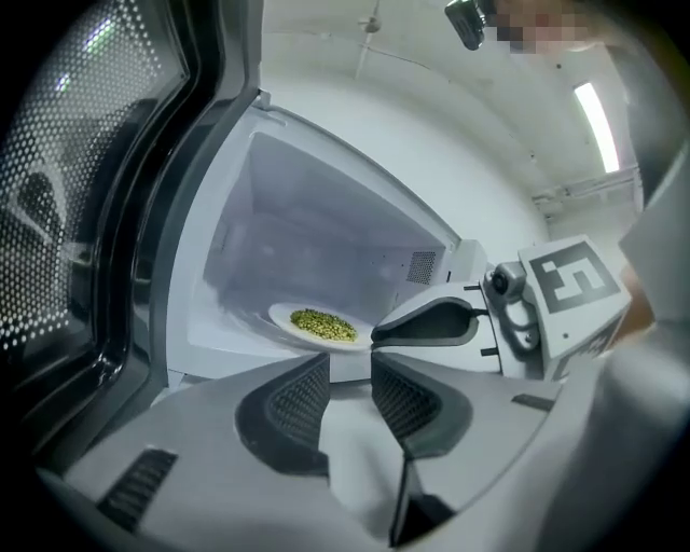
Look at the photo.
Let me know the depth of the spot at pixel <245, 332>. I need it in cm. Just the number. 15.0
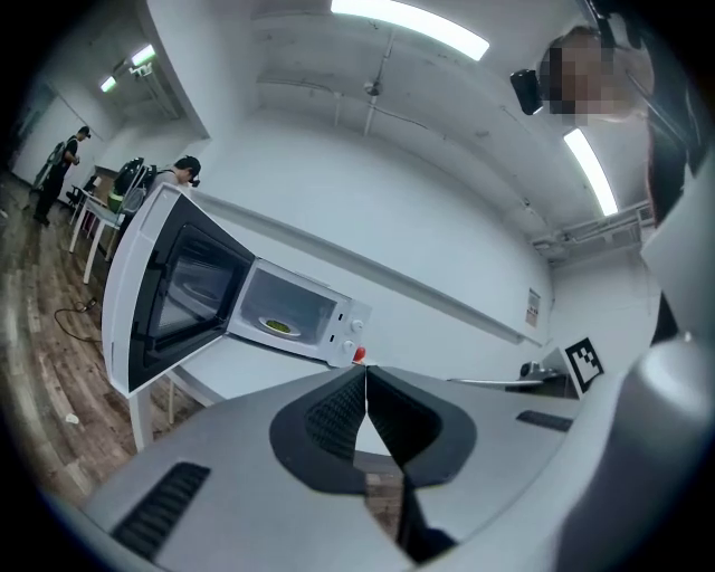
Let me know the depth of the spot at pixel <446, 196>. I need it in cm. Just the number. 177.3
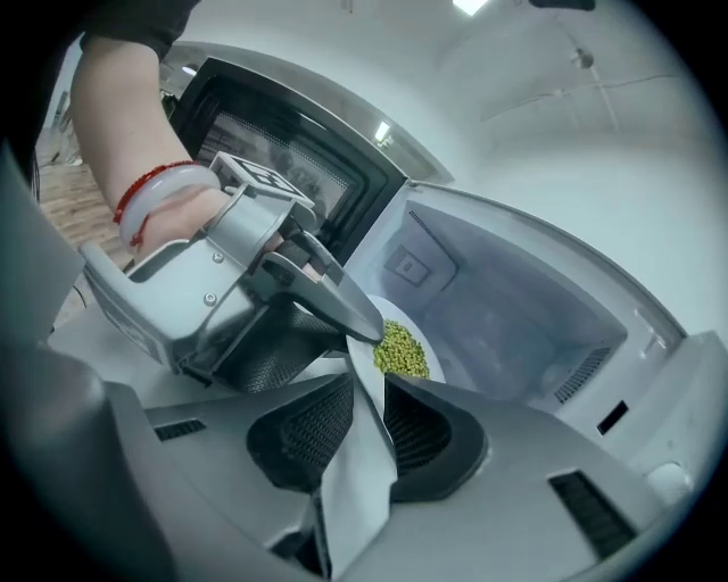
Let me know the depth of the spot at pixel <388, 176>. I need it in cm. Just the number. 21.8
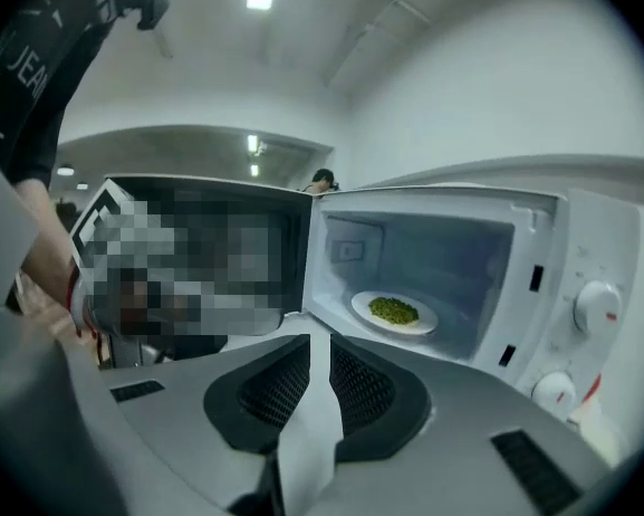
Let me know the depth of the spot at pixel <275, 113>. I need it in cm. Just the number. 171.0
